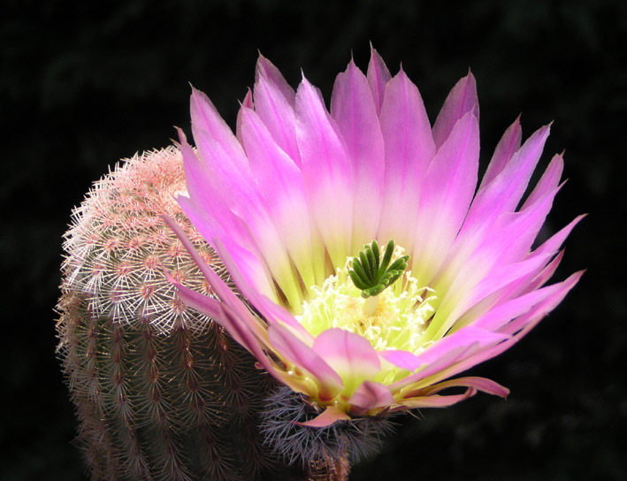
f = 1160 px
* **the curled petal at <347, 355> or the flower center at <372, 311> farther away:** The flower center
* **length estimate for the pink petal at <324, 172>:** 3.8 centimetres
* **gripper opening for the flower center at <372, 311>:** 2.7 centimetres
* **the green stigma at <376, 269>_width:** 1.2 centimetres
